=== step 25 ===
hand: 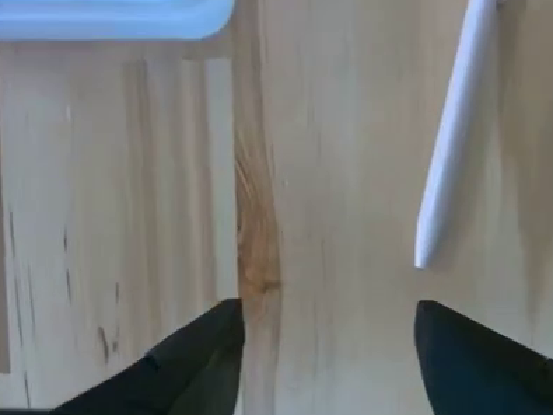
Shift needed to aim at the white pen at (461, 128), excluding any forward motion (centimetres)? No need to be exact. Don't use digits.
right: four centimetres, then up: four centimetres
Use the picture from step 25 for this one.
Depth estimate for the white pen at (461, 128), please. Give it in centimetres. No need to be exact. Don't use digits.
fifteen centimetres
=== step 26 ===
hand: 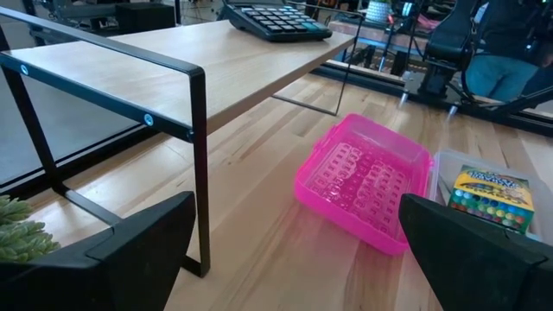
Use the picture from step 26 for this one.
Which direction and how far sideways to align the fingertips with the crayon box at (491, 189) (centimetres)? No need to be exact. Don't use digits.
right: twenty-three centimetres
